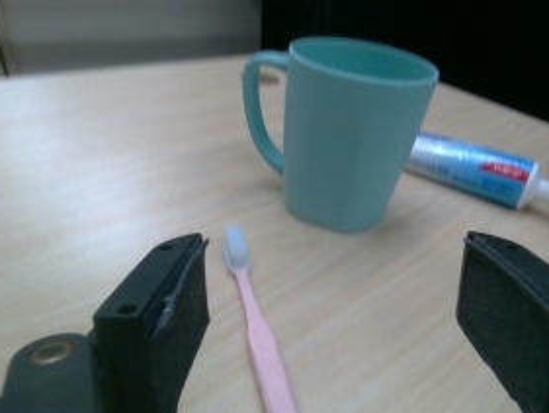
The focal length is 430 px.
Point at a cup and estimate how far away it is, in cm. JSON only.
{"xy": [352, 134], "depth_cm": 23.0}
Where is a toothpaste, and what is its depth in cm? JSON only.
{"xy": [483, 171], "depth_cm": 32.7}
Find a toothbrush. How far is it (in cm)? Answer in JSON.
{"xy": [264, 357], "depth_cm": 18.8}
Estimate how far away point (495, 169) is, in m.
0.32
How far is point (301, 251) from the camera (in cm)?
25.7
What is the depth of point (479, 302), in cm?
9.2
